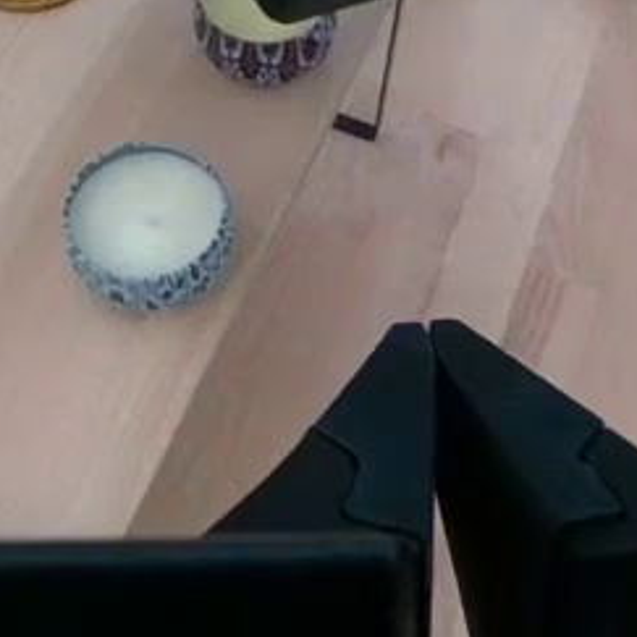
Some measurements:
the candle @ (150, 208) physical width = 6.0 centimetres
depth of the candle @ (150, 208) = 31.3 centimetres
